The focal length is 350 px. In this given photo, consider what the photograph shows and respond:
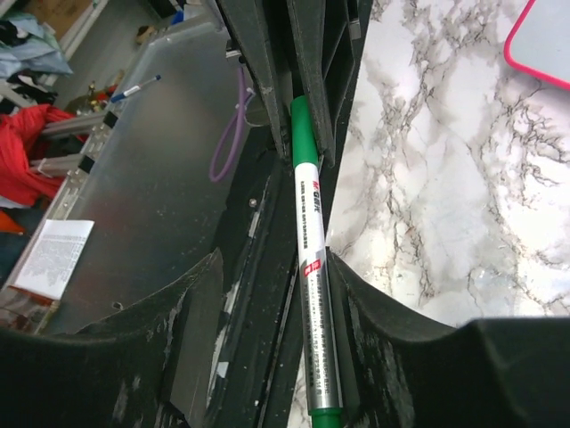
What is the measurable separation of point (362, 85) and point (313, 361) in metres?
0.450

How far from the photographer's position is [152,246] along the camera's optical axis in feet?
1.700

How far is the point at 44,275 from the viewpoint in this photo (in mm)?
599

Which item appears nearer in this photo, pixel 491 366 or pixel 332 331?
pixel 491 366

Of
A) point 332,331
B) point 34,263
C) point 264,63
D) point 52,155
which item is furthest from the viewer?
point 52,155

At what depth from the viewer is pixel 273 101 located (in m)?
0.154

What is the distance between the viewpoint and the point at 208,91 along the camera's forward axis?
0.649 metres

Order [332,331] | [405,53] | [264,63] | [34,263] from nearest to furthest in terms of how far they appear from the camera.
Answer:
[332,331] < [264,63] < [405,53] < [34,263]

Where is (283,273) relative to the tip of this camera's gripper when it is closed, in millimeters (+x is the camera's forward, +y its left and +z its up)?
(253, -2, -46)

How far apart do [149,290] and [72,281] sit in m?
0.179

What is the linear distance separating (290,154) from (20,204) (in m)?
0.950

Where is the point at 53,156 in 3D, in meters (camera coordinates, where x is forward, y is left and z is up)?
(0.836, 0.565, 0.143)

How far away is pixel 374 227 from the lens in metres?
0.377

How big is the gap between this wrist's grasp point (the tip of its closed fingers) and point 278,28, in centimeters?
11.6

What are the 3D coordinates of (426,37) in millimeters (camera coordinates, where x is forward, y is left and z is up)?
(474, -190, 243)

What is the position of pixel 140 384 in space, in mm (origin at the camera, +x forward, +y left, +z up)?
(64, 27, -31)

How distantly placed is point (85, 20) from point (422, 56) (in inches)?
81.50

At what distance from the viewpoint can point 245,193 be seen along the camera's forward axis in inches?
19.04

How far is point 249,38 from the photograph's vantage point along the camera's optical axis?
0.495 ft

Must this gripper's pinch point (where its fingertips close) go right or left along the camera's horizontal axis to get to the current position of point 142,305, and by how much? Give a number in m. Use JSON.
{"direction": "left", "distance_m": 0.031}

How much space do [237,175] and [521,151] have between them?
347 millimetres

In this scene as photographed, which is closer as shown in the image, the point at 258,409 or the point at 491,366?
the point at 491,366

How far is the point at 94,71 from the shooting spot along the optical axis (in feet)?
6.888

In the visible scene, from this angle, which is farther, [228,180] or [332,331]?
[228,180]

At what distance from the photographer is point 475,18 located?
1.478 ft

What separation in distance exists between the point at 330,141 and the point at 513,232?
249 millimetres

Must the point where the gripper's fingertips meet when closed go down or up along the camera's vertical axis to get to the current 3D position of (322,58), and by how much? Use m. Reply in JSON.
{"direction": "up", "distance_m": 0.094}
